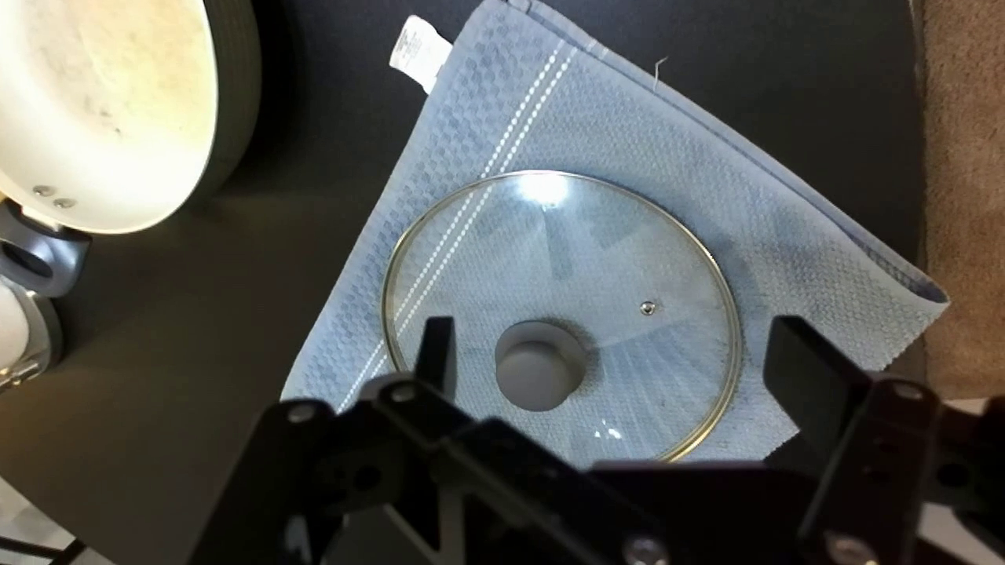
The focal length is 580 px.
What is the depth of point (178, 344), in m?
0.546
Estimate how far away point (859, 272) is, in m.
0.340
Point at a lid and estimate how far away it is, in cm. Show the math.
Location: (574, 279)
Edge pixels: (405, 234), (733, 389)
Span in pixels = √((733 − 405)² + (389 − 234)²) = 363 px
Real span ≈ 25.9 cm
Distance = focal length × real span ÷ span in pixels = 580 × 25.9 ÷ 363 = 41.4 cm
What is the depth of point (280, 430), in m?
0.101
